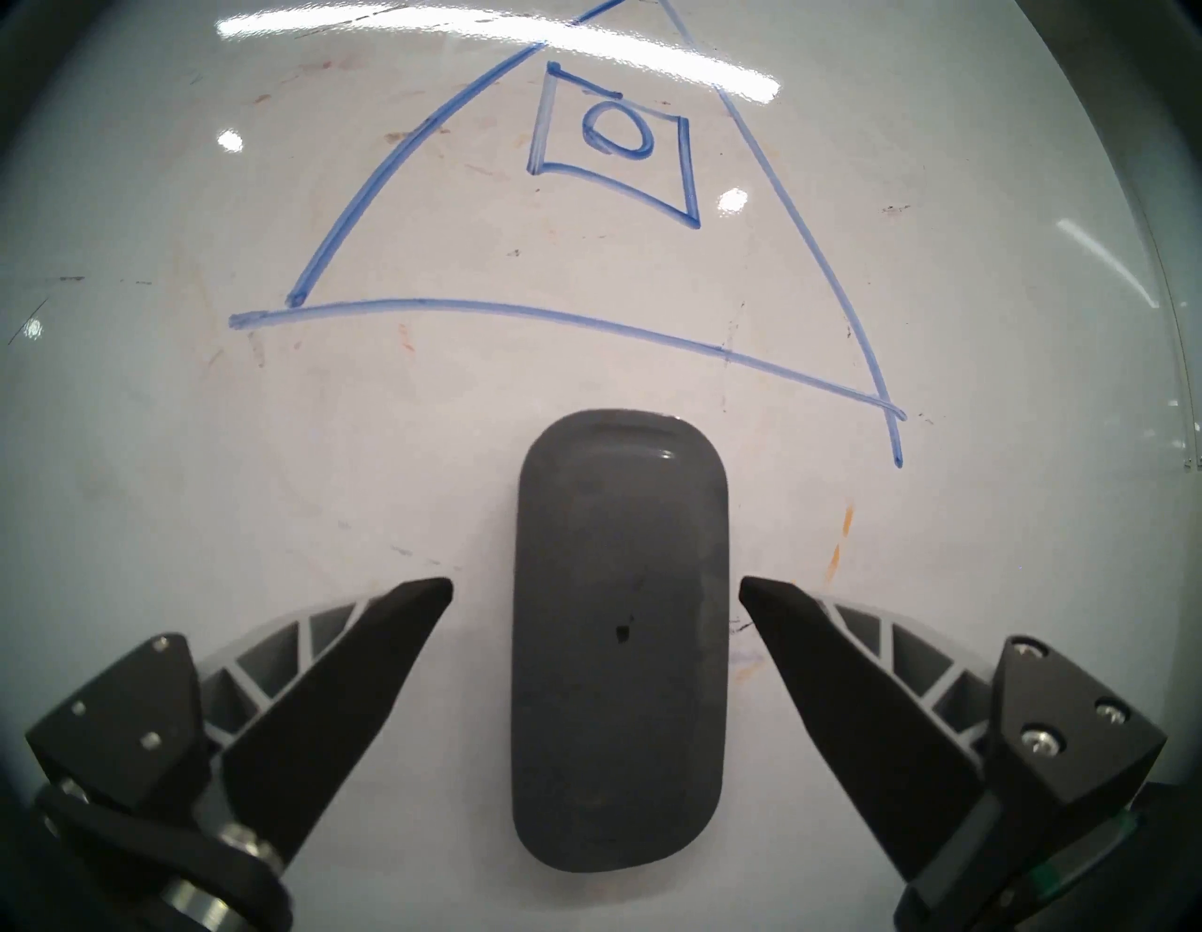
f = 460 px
To place the whiteboard seen at (x=886, y=283) at the dark grey oblong eraser, the robot would have to move it horizontally to the left in the image.
the depth move for the dark grey oblong eraser to reach the whiteboard seen at (x=886, y=283), relative to the camera, is farther
The answer for where the whiteboard seen at (x=886, y=283) is vertically in the image relative to the dark grey oblong eraser is up.
